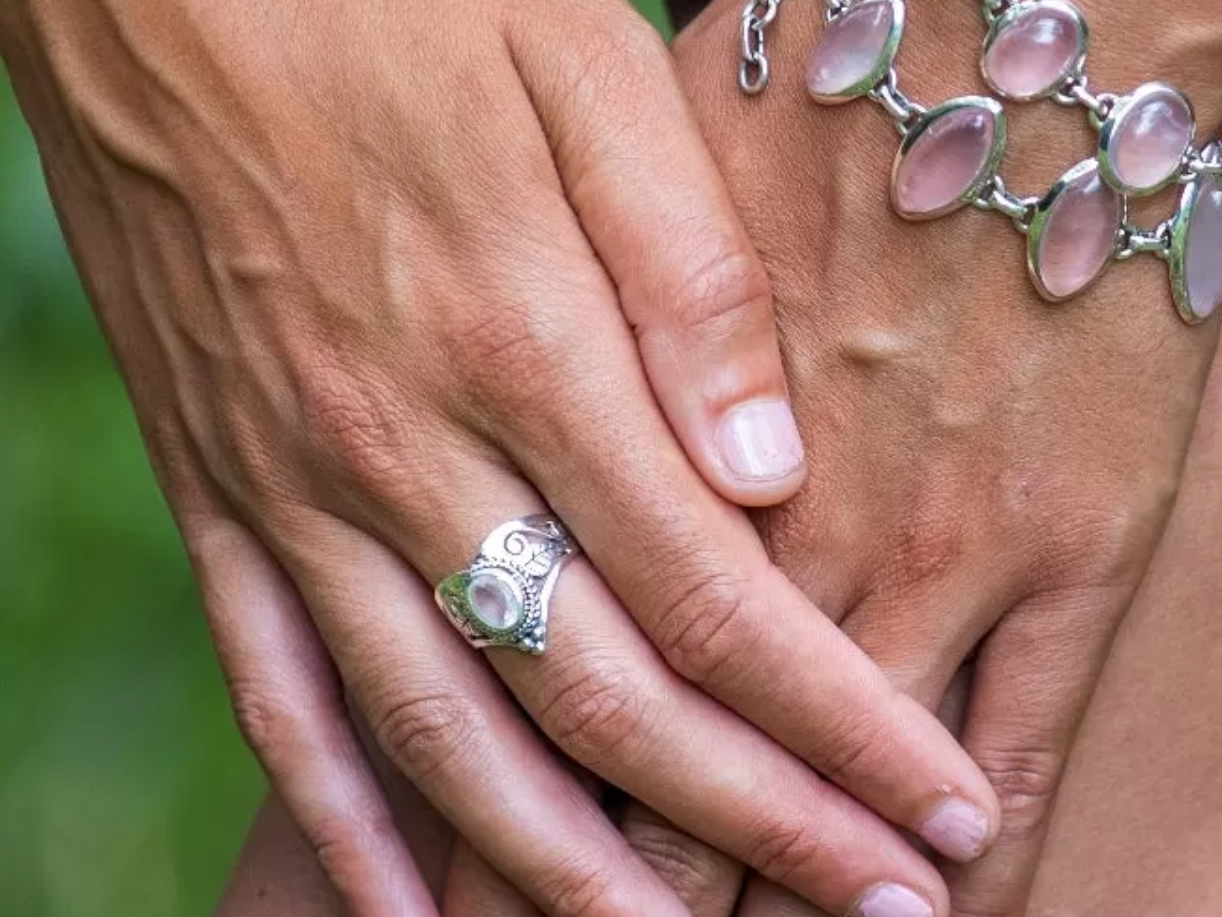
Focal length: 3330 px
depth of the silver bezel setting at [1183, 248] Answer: Depth: 41.2 cm.
